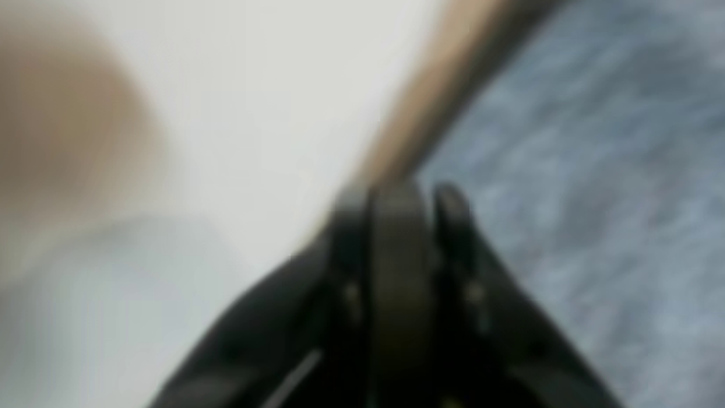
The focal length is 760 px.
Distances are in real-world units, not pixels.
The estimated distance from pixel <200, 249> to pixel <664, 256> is 0.117 metres.
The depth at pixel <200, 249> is 0.174 metres.
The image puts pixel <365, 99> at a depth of 0.183 metres.
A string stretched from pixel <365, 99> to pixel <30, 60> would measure 0.075 metres.
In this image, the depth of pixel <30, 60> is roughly 0.174 metres.
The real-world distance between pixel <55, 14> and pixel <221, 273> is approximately 0.068 metres.
